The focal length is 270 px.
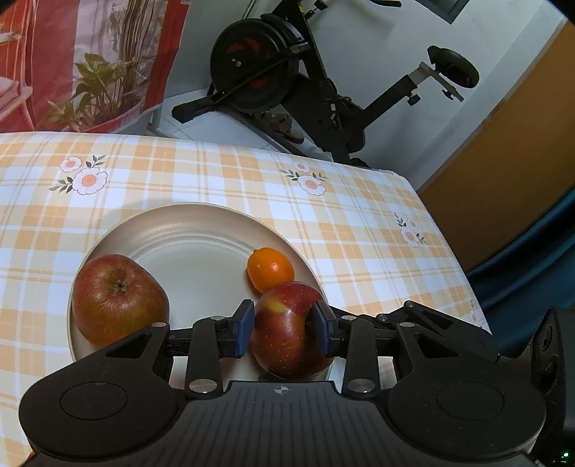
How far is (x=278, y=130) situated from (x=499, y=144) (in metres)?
1.014

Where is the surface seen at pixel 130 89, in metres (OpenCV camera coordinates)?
(-0.434, -0.441, 0.590)

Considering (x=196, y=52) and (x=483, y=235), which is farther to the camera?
(x=196, y=52)

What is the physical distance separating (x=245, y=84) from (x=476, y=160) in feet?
3.264

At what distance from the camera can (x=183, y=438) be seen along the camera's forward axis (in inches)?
1.61

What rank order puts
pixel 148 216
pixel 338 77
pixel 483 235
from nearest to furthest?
pixel 148 216 → pixel 483 235 → pixel 338 77

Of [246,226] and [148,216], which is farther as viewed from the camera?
[246,226]

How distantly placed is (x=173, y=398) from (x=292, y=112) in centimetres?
121.9

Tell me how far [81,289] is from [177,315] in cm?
8.0

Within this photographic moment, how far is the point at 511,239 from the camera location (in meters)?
0.585

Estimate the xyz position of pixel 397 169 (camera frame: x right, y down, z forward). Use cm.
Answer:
(59.8, -38.1, 125.8)

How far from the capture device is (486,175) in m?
0.555

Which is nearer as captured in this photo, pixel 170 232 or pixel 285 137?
pixel 170 232

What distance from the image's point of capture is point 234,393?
57mm

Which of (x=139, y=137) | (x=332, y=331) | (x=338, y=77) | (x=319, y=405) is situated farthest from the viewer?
(x=338, y=77)

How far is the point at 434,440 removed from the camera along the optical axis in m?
0.037

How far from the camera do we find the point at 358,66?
103.1 cm

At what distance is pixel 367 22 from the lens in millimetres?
875

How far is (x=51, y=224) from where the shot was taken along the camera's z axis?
0.174 m

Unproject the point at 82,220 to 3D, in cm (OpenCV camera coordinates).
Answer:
(-17.8, -2.0, 19.1)

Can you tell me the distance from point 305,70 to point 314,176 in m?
0.901

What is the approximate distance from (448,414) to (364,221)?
0.323m

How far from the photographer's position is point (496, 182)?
545 mm
